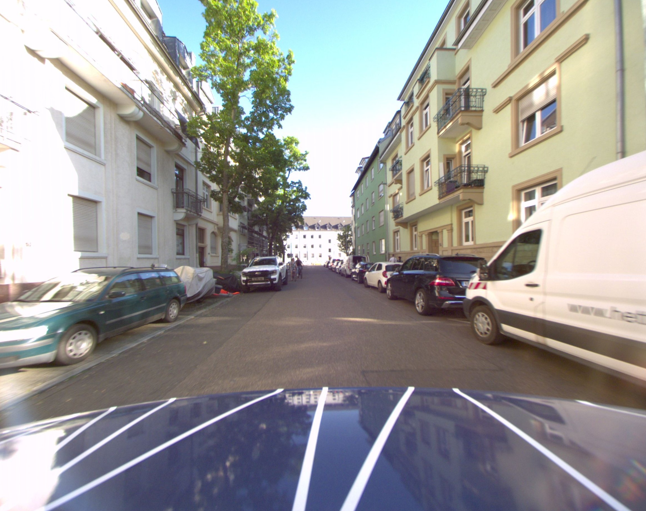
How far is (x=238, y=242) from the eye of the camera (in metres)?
25.8

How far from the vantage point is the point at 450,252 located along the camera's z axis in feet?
44.3

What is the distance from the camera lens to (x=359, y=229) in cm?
4038

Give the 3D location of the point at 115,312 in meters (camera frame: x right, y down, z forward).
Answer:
(-3.98, 1.10, 4.90)

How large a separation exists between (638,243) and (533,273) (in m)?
1.24

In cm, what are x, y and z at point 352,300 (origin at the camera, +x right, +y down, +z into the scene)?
(119, 185, 1032)

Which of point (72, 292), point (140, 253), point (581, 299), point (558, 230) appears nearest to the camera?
point (581, 299)

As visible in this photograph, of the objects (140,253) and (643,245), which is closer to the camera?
(643,245)

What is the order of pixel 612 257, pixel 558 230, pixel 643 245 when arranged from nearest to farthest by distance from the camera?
pixel 643 245 < pixel 612 257 < pixel 558 230

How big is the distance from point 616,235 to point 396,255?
20051 millimetres

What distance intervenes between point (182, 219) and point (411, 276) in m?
12.3

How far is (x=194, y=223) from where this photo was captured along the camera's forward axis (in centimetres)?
1557

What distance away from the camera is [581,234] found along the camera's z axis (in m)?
2.97

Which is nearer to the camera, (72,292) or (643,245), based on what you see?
(643,245)

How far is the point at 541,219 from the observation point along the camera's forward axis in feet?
11.6

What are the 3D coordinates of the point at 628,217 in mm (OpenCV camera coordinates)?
(3049, -372, 2510)

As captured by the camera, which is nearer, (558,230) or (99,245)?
(558,230)

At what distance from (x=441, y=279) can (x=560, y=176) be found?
5.24 meters

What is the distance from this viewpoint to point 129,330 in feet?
17.1

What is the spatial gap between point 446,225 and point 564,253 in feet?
37.7

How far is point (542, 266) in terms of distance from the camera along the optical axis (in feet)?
11.2

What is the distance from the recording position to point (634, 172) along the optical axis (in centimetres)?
254

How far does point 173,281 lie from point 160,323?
1659mm
